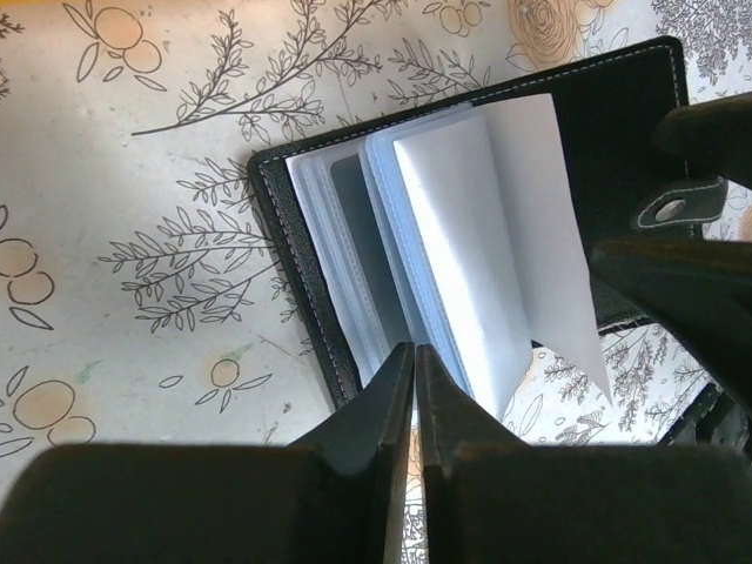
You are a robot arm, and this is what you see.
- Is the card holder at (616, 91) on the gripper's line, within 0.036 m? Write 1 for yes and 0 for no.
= 0
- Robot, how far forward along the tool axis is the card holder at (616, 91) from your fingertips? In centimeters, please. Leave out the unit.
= 7.9
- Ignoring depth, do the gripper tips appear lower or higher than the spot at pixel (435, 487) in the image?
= higher
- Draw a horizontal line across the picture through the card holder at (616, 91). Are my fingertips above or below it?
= below
